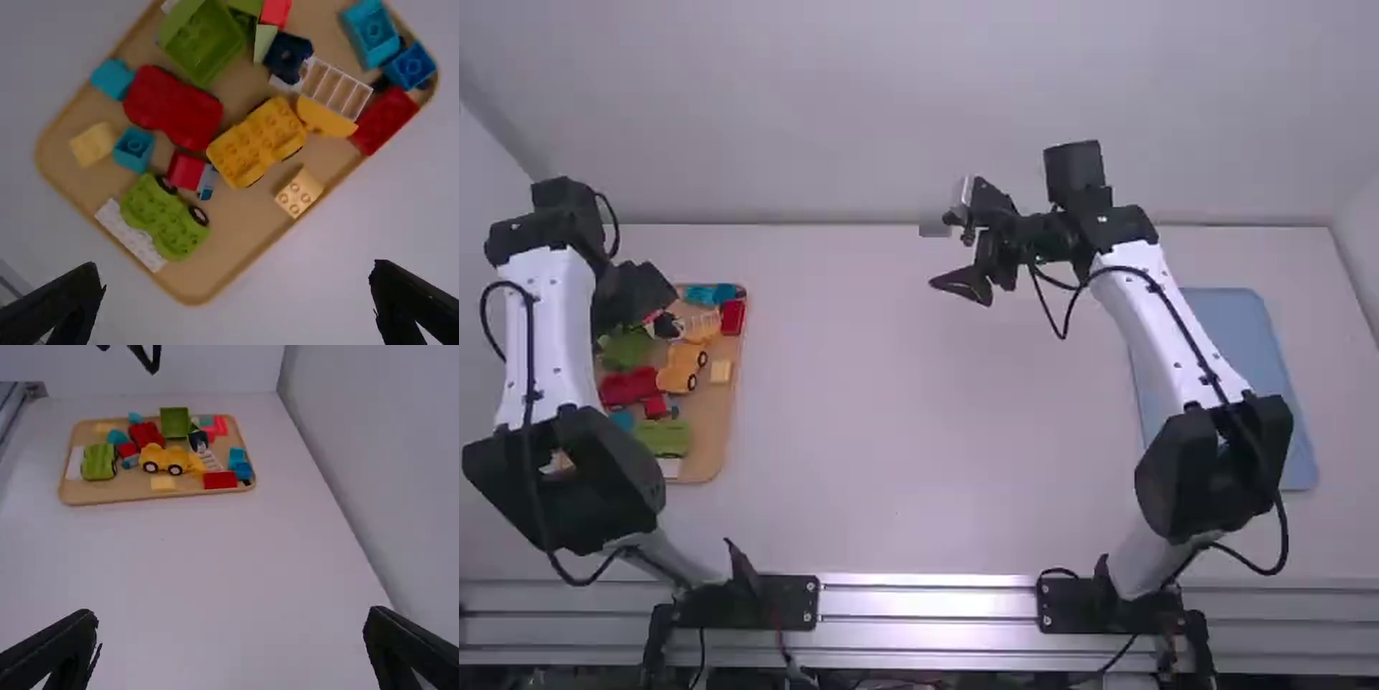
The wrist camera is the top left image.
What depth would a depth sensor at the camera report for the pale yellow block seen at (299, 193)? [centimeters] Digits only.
29.2
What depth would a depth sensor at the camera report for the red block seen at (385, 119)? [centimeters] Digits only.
27.5
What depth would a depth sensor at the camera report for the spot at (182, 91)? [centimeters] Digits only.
27.5
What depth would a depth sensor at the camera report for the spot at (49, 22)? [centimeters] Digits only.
29.9
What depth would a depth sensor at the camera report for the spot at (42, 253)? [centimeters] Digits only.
34.2
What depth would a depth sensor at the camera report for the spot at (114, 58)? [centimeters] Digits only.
29.7
